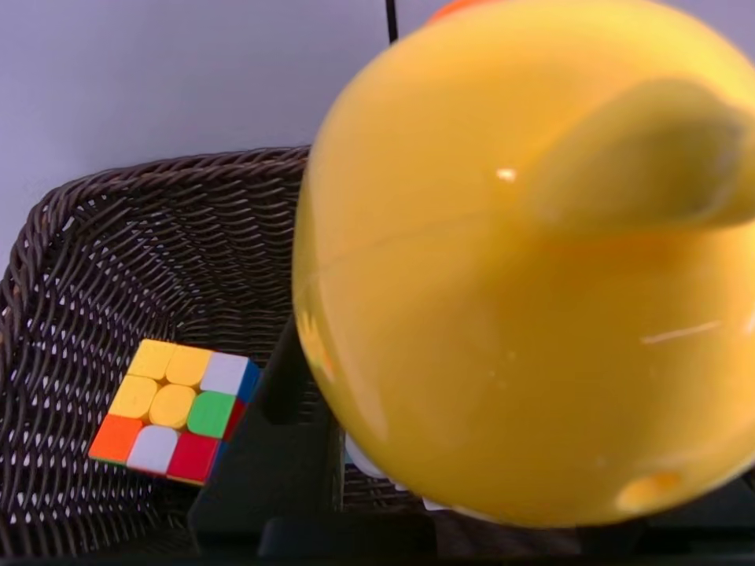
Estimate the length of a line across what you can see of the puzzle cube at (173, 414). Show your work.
Real size ≈ 5.5 cm
Edges: (146, 471), (205, 350)
Size in pixels = √((205 - 146)² + (471 - 350)²) = 135 px
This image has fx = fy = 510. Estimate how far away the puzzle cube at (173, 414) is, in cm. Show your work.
Depth = focal length · real size / size in pixels = 510 · 5.5 / 135 = 20.8 cm
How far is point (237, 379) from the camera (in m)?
0.223
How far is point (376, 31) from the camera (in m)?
0.204
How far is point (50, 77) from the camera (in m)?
0.213
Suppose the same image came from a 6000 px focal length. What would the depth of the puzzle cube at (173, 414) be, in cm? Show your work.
Depth = focal length · real size / size in pixels = 6000 · 5.5 / 135 = 244.4 cm
